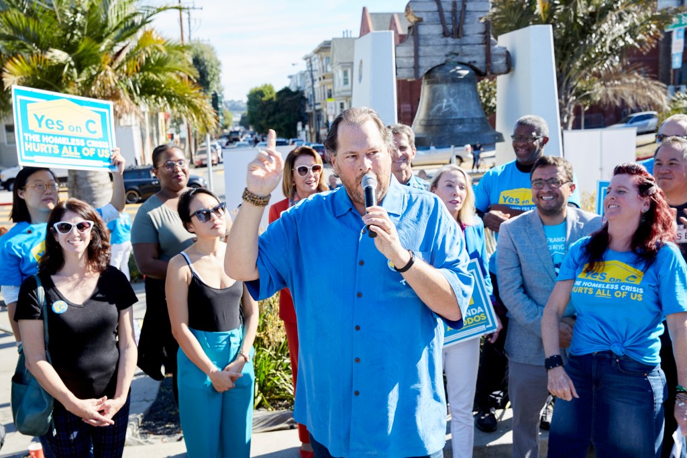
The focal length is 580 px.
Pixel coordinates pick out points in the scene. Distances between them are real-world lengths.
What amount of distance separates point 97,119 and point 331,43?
226ft

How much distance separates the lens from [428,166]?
29547mm

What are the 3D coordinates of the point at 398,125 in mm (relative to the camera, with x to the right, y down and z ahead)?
(422, -790, 4426)

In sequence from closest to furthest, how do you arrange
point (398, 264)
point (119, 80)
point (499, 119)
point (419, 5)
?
point (398, 264), point (419, 5), point (499, 119), point (119, 80)

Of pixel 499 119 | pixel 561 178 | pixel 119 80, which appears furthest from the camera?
pixel 119 80

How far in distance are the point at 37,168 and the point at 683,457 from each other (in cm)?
444

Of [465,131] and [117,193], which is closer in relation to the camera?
[117,193]

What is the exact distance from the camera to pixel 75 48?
9266 millimetres

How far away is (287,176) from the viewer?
4.21 meters

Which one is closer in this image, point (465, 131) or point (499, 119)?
point (465, 131)

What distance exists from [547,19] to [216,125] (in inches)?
348

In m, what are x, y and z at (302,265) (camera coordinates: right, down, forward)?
(-0.16, 0.14, 2.29)

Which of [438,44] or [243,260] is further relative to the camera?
[438,44]

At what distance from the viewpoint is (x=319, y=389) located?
2.24 m

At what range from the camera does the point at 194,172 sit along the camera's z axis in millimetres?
36500

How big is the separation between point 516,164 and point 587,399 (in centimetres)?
214

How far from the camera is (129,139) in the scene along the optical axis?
2872 cm

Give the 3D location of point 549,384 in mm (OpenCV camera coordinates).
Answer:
(1070, 808, 3023)

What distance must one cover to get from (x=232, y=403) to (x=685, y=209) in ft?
9.75

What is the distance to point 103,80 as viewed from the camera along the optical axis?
9.24 metres

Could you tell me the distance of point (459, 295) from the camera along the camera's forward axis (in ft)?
6.99

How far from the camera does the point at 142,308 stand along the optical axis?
7688mm

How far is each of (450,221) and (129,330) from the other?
6.40ft
